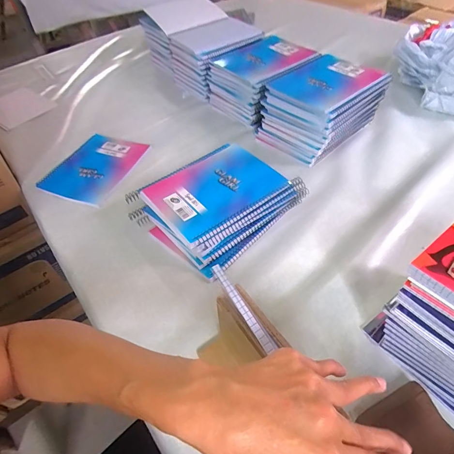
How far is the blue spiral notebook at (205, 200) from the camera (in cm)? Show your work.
Opposite edges: (162, 220), (265, 163)
Physical size ≈ 19.3 cm
Size in the image = √((265 - 162)² + (220 - 163)²) = 118 px
Focal length ≈ 320 px
Depth = focal length × physical size / size in the image = 320 × 19.3 / 118 = 52.3 cm
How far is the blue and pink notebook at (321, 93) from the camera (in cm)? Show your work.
Opposite edges: (266, 88), (390, 76)
Physical size ≈ 25.1 cm
Size in the image = √((390 - 266)² + (88 - 76)²) = 125 px
Depth = focal length × physical size / size in the image = 320 × 25.1 / 125 = 64.3 cm
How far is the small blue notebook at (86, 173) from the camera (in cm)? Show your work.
Opposite edges: (36, 186), (149, 145)
Physical size ≈ 24.7 cm
Size in the image = √((149 - 36)² + (186 - 145)²) = 120 px
Depth = focal length × physical size / size in the image = 320 × 24.7 / 120 = 65.9 cm
